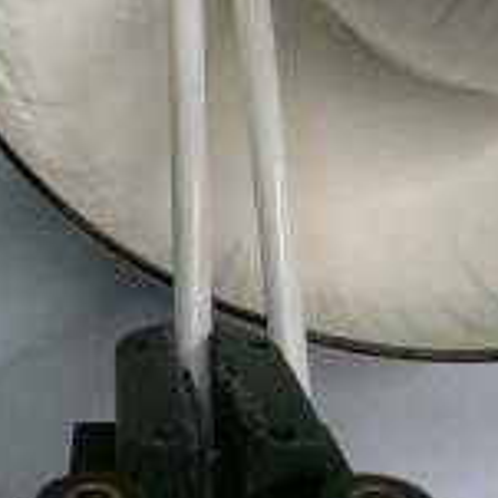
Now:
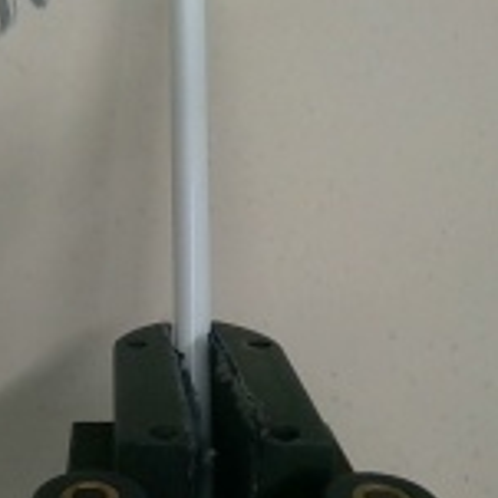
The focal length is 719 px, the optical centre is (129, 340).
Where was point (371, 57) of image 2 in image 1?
out of view
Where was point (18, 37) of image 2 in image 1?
out of view
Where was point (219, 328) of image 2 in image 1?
on the gripper
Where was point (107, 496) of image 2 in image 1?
on the gripper
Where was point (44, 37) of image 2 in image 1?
out of view
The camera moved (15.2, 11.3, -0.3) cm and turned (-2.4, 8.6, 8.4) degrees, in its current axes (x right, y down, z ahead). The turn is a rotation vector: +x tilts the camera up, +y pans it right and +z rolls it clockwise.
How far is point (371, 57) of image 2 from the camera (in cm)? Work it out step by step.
In image 1: out of view, so can't triangulate
Estimated depth ≈ 15.9 cm
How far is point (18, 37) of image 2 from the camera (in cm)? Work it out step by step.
In image 1: out of view, so can't triangulate
Estimated depth ≈ 14.9 cm
